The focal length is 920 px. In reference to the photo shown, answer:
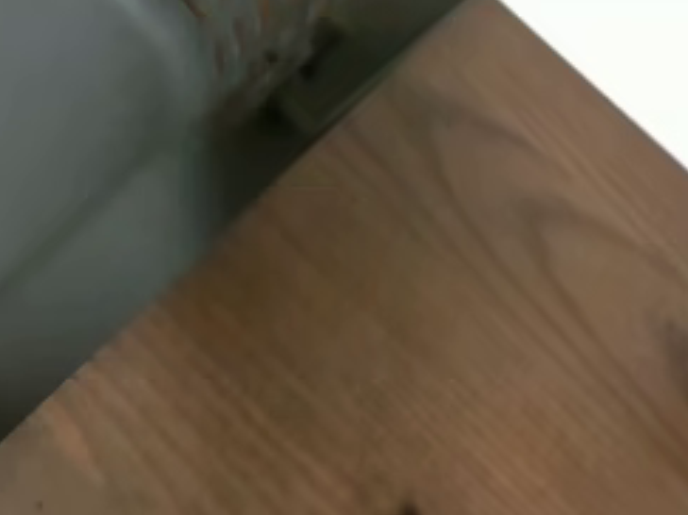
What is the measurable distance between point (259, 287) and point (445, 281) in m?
0.10

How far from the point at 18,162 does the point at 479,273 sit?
243 millimetres

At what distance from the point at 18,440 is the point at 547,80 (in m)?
0.35

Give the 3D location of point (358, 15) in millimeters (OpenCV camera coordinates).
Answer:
(2, -43, 161)

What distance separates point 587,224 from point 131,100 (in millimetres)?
269

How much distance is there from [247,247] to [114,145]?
85 millimetres

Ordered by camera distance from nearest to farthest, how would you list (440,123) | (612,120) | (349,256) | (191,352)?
(191,352)
(349,256)
(440,123)
(612,120)

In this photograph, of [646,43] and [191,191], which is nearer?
[191,191]

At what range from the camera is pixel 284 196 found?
0.46 metres

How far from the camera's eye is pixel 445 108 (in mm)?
512

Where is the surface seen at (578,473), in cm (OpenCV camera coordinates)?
(11.7, 10.8, 48.6)

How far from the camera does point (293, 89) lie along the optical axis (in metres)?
0.15

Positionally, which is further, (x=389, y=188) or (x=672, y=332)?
(x=672, y=332)

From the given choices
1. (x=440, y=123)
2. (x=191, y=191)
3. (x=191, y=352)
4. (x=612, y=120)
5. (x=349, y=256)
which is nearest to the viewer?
(x=191, y=191)

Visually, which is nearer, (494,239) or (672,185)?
(494,239)

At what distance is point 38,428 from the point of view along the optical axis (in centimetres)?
38.7

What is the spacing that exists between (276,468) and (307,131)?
0.976 ft

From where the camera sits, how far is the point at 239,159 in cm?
14.5

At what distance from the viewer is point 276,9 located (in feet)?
1.18

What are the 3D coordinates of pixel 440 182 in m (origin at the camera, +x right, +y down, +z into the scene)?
(0.051, -0.041, 0.497)

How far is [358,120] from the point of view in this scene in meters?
0.49

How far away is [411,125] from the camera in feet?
1.64

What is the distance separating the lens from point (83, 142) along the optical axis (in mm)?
389
